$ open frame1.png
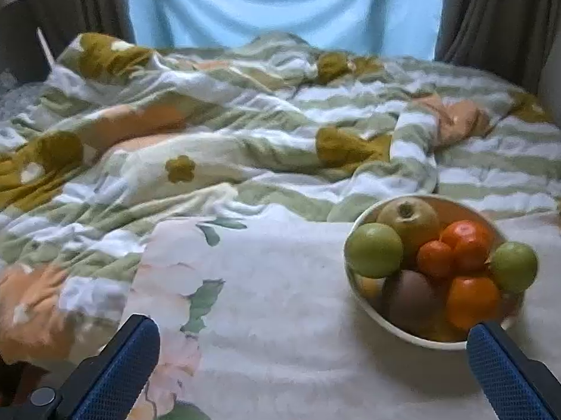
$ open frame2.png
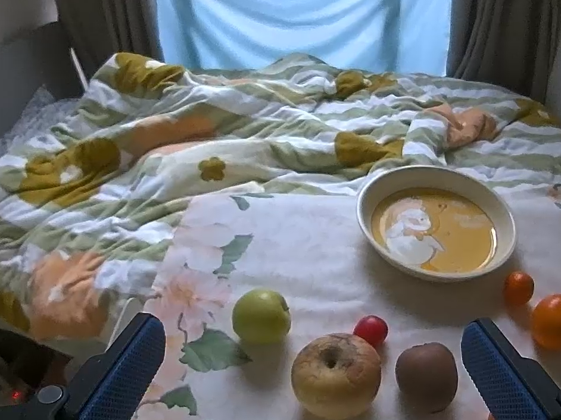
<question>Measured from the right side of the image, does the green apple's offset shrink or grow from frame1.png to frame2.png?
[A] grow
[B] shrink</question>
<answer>[A] grow</answer>
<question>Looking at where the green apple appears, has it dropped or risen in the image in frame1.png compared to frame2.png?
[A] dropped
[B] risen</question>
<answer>[B] risen</answer>
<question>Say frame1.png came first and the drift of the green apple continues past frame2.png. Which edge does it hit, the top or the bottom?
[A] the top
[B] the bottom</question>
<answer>[B] the bottom</answer>
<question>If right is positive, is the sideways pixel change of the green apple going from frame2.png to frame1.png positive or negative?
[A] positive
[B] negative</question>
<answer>[A] positive</answer>
